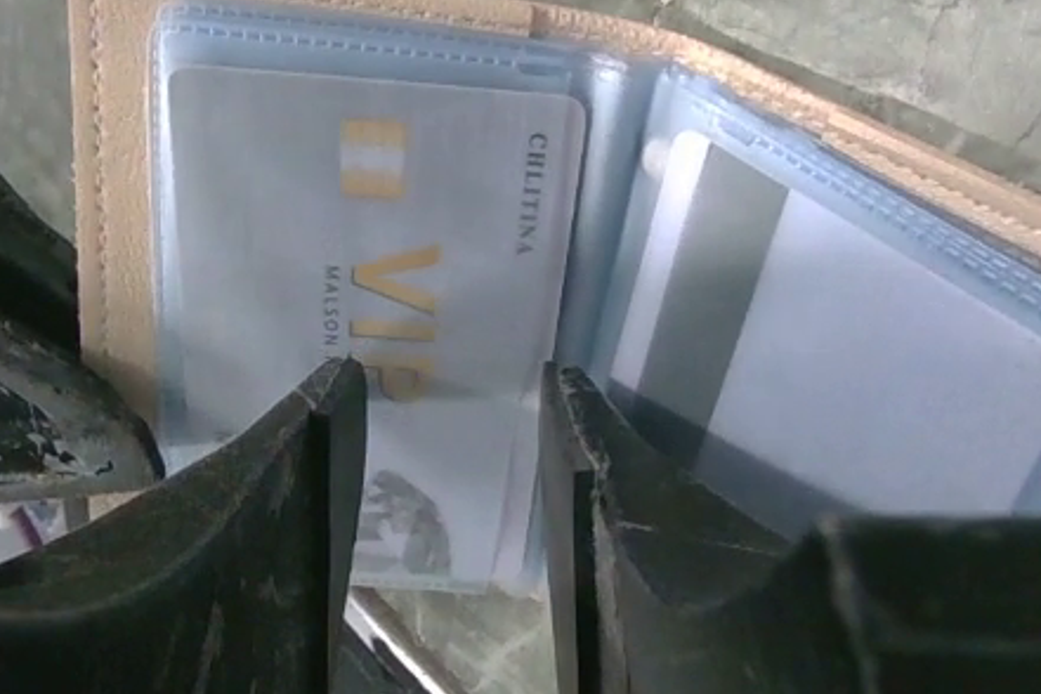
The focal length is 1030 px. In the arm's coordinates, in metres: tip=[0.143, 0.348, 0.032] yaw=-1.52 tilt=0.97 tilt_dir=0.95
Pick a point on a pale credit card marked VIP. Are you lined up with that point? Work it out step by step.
Pale credit card marked VIP: at (355, 241)
Going straight down, the gripper lands at: (460, 384)
Offset right in the picture: about -0.008 m
Offset up in the picture: about 0.022 m
Picture right, in the arm's axes = (cos(yaw), sin(yaw)) = (cos(-1.52), sin(-1.52)) = (0.051, -0.999)
Picture up, in the arm's axes = (-sin(yaw), cos(yaw)) = (0.999, 0.051)
Move = offset right * picture right + offset up * picture up = -0.008 * (0.051, -0.999) + 0.022 * (0.999, 0.051) = (0.022, 0.009) m
New position = tip + move = (0.143, 0.348) + (0.022, 0.009) = (0.165, 0.357) m
Length of the move = sqrt(0.022^2 + 0.009^2) = 0.024 m
Lined up (within 0.02 m)? 0.024 >= 0.02, so no
